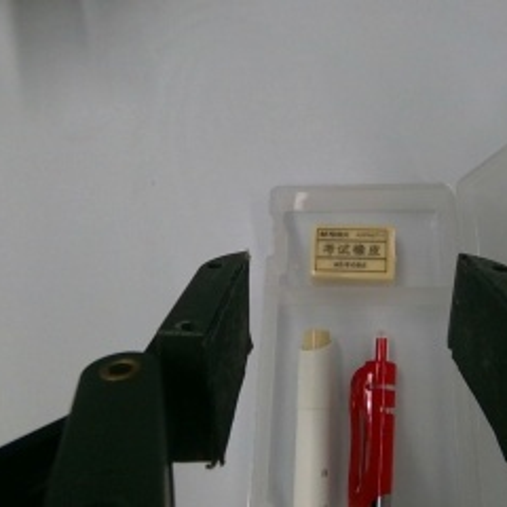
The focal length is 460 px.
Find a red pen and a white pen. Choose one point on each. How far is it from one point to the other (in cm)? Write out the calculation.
Red pen: pixel (372, 429), depth ≈ 15.6 cm
White pen: pixel (313, 421), depth ≈ 16.0 cm
Gap in the image plane ≈ 2.0 cm
Depth gap = 16.0 − 15.6 = 0.4 cm
Distance = √(gap in the image plane² + depth gap²) = √(2.0² + 0.4²) = 2.0 cm
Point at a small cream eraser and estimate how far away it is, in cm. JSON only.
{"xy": [351, 254], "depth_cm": 17.6}
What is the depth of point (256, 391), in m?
0.17
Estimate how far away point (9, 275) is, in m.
0.20
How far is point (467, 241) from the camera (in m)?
0.19
